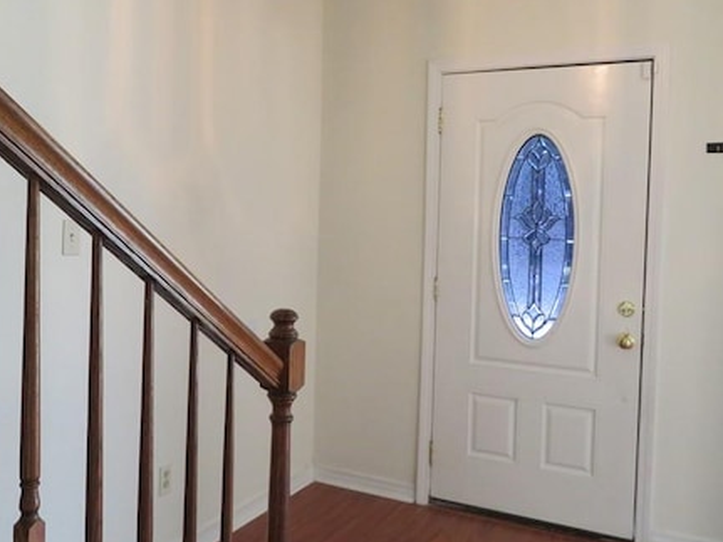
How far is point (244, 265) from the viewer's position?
3084 millimetres

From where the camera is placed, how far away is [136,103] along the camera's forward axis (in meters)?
2.41

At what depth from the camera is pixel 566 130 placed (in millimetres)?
3118

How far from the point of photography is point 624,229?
10.0 ft

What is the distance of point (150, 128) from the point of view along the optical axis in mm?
2479

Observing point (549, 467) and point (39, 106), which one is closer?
point (39, 106)

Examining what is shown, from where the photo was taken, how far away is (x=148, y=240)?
1195mm

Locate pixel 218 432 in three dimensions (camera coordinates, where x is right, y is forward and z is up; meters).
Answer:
(-0.63, 3.00, -0.70)

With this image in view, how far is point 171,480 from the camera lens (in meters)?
2.74

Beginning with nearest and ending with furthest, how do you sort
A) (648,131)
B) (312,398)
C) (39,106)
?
(39,106) → (648,131) → (312,398)

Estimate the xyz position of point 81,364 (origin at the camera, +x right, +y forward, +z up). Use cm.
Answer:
(-94, 226, -31)

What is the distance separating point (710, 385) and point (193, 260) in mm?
2199

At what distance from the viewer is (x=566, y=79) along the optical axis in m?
3.11

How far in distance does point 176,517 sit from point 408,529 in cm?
108

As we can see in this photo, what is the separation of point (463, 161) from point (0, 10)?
210 centimetres

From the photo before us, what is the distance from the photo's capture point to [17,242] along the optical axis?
78.2 inches

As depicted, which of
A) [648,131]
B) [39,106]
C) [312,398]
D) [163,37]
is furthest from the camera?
[312,398]

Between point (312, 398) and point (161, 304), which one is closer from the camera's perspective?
point (161, 304)

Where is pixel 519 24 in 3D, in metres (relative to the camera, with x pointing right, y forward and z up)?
(0.73, 3.18, 1.15)

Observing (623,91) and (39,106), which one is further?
(623,91)

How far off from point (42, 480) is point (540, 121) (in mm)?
2477

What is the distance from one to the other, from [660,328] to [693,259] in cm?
32

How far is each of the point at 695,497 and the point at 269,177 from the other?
2.32 m
